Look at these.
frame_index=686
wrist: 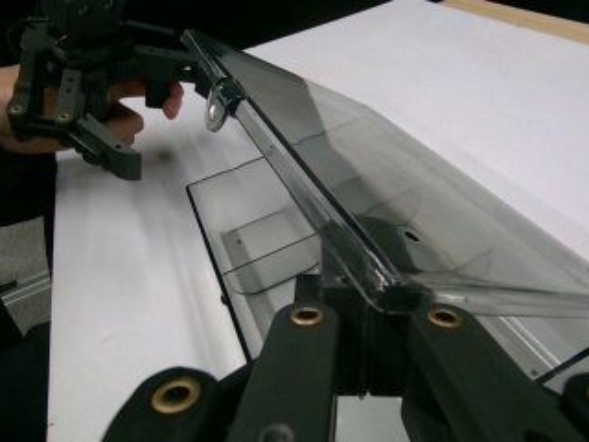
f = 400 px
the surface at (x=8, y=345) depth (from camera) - 45 cm
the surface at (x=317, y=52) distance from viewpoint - 48 cm
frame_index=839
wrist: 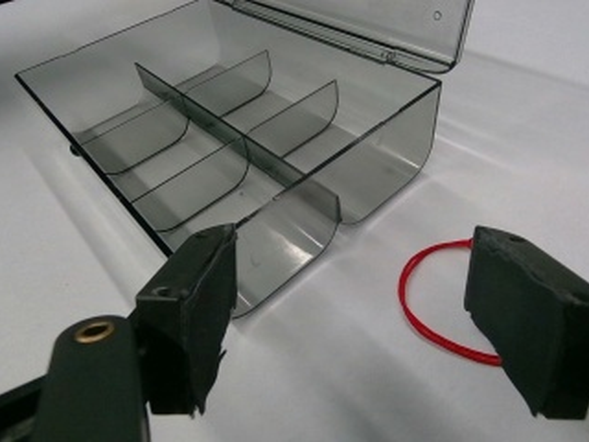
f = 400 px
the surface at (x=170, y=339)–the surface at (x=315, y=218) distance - 9 cm
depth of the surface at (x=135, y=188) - 21 cm
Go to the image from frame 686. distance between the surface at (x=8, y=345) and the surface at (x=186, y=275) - 34 cm
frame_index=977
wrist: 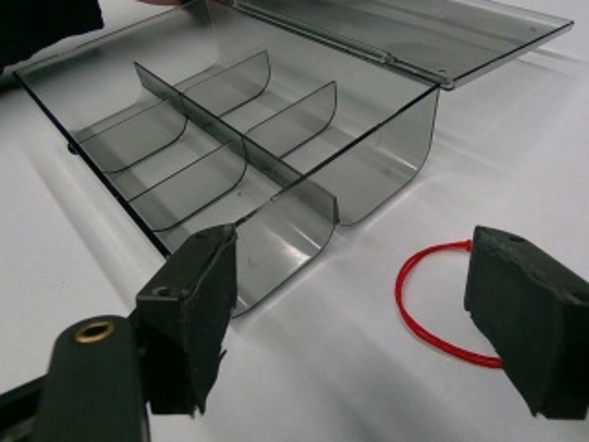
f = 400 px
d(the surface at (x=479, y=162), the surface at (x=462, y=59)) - 10 cm
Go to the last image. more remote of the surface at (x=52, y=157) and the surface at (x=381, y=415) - the surface at (x=52, y=157)
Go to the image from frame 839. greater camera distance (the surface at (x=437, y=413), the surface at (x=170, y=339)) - the surface at (x=437, y=413)
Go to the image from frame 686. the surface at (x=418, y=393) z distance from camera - 7 cm
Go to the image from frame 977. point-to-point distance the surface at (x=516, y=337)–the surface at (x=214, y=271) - 6 cm
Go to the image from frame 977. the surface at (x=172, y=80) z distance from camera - 27 cm
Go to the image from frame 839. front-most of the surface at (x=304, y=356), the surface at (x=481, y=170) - the surface at (x=304, y=356)
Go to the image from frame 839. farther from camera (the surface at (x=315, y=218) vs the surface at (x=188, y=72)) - the surface at (x=188, y=72)
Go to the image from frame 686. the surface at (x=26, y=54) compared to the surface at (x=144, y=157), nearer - the surface at (x=26, y=54)
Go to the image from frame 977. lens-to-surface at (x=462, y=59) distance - 25 cm
